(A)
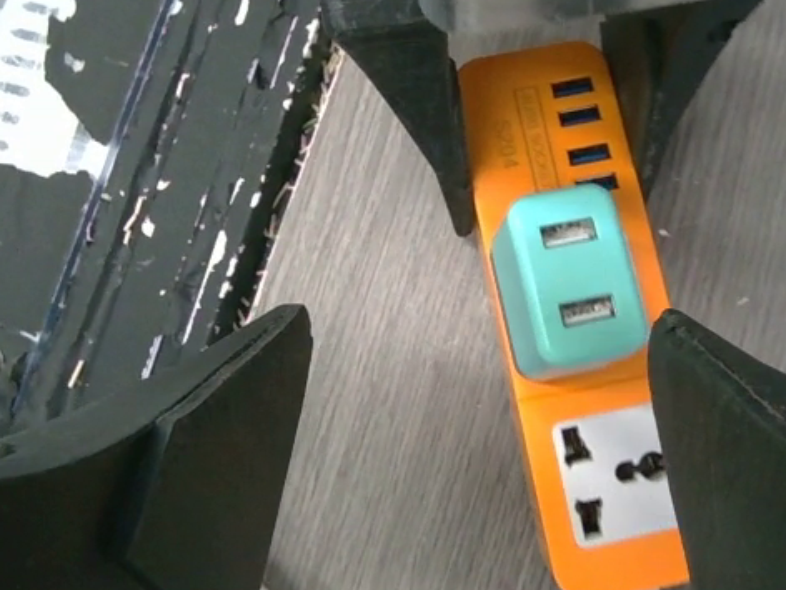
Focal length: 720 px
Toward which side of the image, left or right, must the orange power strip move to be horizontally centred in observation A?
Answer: Left.
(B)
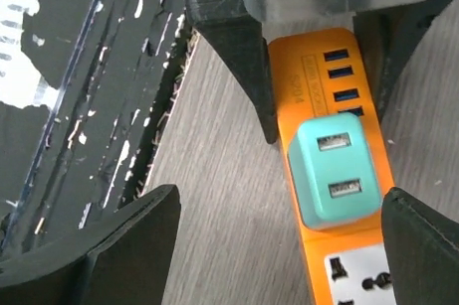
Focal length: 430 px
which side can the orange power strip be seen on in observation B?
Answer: Right.
